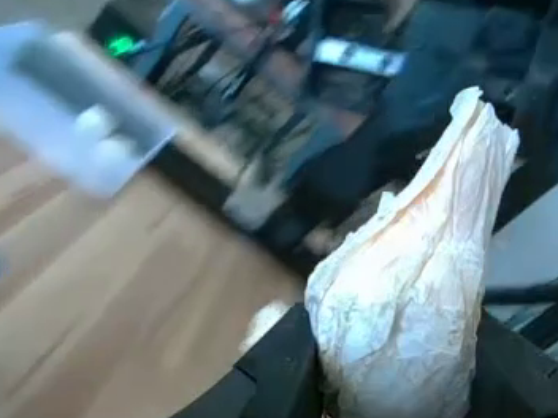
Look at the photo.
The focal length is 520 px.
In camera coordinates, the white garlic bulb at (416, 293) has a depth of 83 mm.
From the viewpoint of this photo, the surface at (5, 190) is 478 mm away.
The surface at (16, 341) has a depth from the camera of 377 mm.
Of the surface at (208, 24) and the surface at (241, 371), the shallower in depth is the surface at (241, 371).
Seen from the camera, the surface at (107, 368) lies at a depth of 405 mm.
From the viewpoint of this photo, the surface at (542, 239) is 3136 mm away.
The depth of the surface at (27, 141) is 529 mm.
